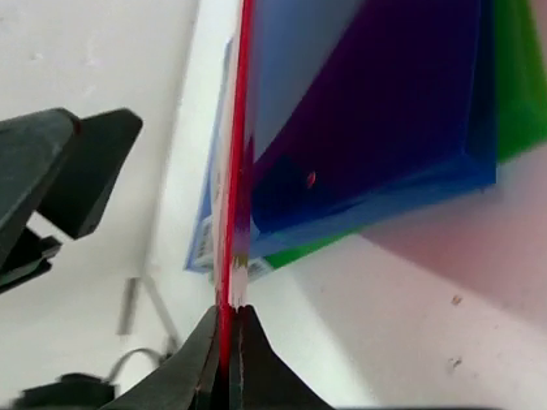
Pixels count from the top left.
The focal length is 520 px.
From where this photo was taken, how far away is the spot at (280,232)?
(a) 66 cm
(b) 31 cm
b

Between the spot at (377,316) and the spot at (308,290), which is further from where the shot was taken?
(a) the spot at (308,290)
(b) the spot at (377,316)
a

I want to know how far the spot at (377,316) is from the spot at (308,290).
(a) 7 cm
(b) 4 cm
a

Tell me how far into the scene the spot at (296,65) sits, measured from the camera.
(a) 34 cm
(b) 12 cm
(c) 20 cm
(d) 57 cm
a

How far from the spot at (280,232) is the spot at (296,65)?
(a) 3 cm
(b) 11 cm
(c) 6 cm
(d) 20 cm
b

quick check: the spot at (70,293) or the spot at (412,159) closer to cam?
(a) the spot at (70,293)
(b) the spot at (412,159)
b

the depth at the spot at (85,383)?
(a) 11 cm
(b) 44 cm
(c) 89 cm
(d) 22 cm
b

